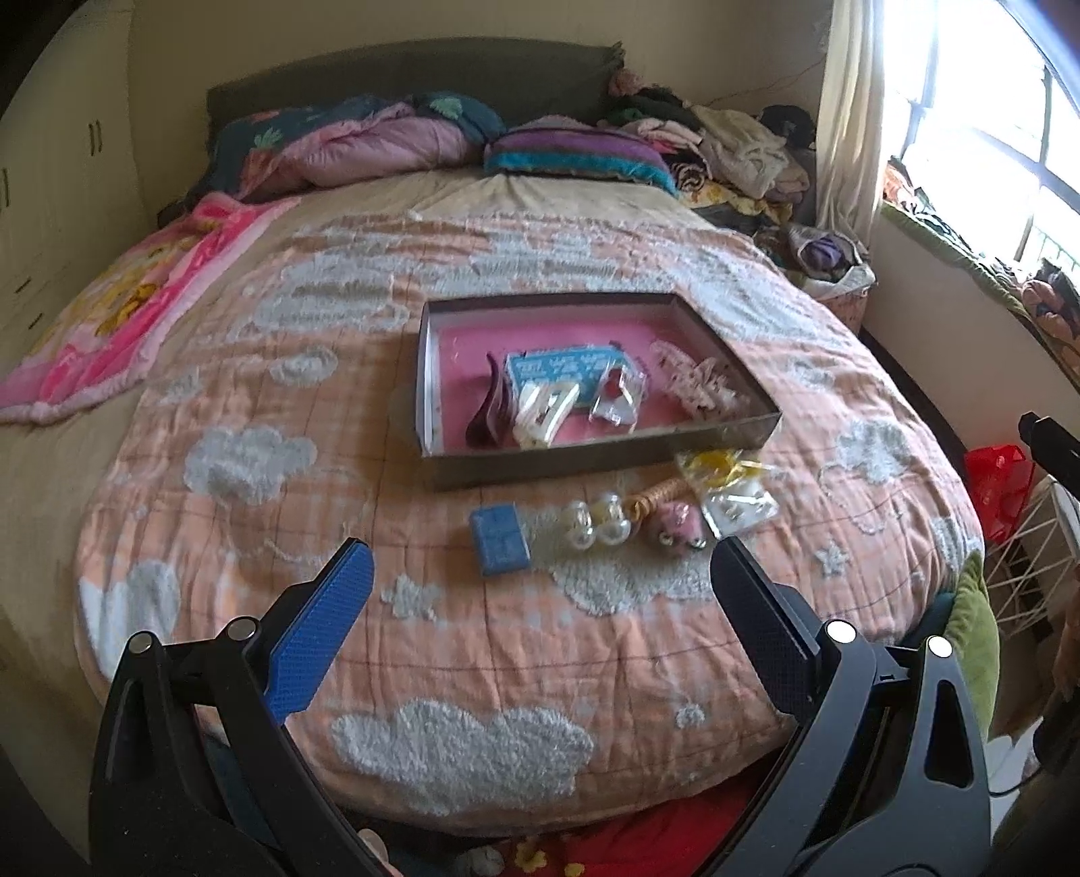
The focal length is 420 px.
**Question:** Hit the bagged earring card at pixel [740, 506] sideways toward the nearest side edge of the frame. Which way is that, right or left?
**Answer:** right

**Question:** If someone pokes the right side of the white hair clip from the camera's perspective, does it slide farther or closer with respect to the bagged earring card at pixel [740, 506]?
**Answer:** farther

